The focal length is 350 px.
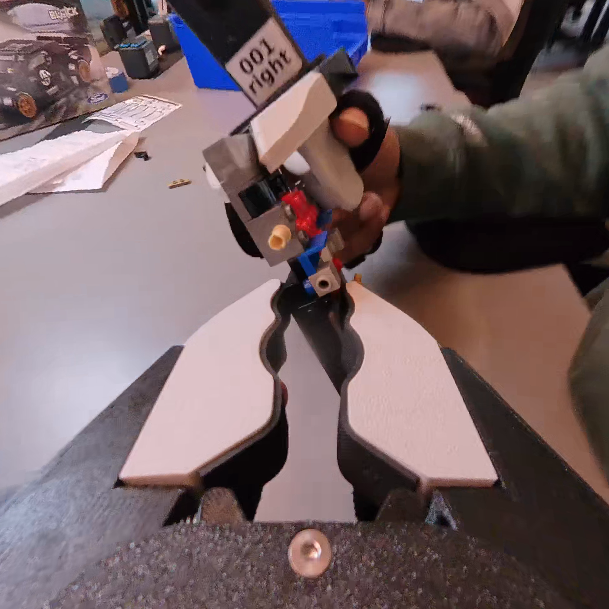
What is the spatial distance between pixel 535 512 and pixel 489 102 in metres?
1.085

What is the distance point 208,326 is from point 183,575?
63 millimetres

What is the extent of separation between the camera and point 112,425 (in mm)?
72

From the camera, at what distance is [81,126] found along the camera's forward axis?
533mm

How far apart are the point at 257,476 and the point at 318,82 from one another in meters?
0.141

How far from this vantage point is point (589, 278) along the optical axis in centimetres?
33.7

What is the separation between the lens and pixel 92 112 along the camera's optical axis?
1.859 feet

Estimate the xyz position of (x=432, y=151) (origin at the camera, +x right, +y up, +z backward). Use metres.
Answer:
(0.091, 0.108, -0.248)

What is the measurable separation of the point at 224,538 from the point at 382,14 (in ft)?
3.302

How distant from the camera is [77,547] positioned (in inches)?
2.07

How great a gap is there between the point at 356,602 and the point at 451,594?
13mm

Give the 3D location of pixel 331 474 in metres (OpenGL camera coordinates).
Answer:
(0.015, -0.096, -0.193)

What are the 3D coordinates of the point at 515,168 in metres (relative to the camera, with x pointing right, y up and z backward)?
(0.159, 0.102, -0.259)

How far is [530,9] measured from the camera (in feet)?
2.595

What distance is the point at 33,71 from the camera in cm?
48.7

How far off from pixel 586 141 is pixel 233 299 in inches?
11.44

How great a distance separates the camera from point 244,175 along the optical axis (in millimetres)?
104

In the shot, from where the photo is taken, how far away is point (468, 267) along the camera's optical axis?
291 mm
